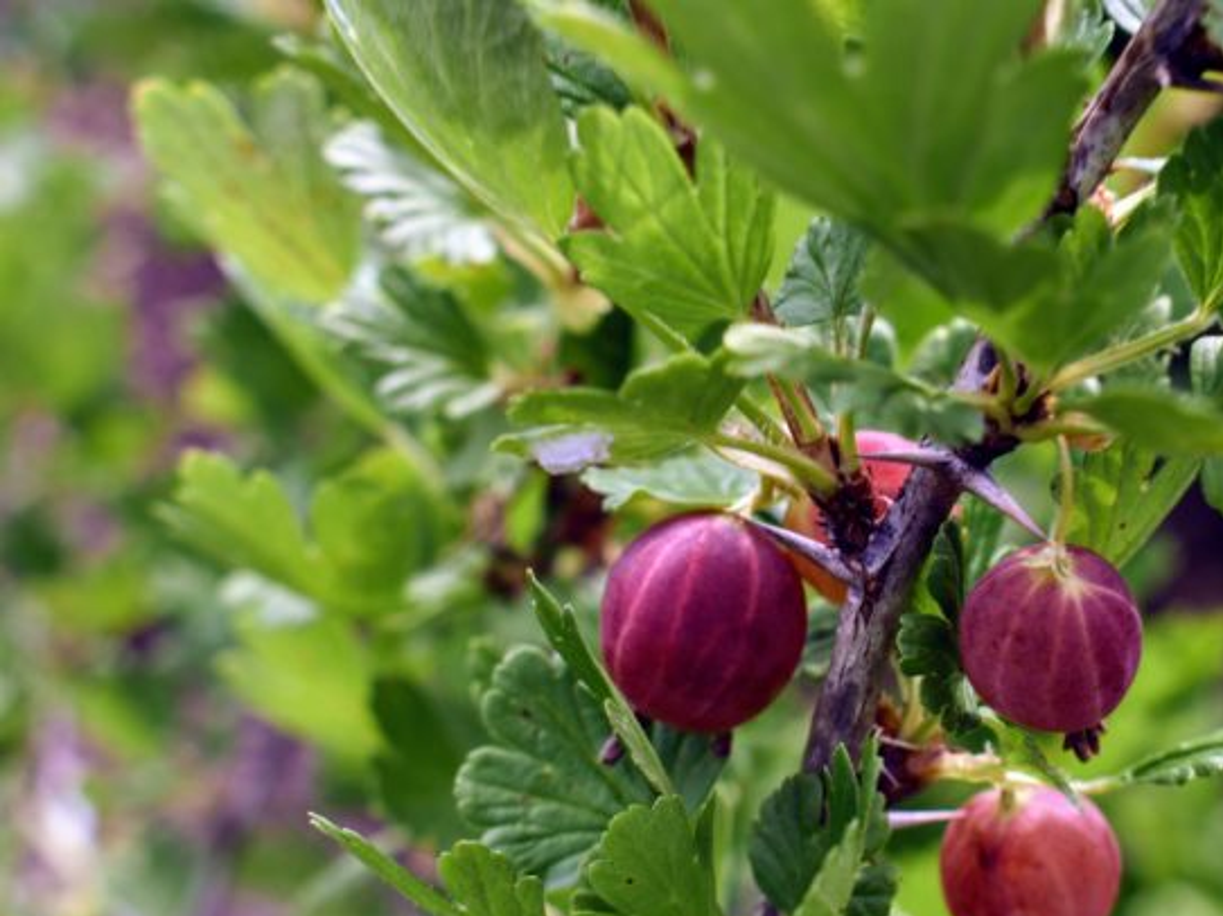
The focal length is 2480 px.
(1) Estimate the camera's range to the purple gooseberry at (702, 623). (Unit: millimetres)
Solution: I'd estimate 192 millimetres.
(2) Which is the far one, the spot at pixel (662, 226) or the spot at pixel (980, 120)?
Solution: The spot at pixel (662, 226) is the more distant one.
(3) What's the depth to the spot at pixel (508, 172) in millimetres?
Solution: The depth is 194 millimetres.
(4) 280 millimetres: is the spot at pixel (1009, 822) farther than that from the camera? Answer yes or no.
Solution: No.
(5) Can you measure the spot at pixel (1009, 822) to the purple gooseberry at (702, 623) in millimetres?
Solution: Looks like 32 millimetres.
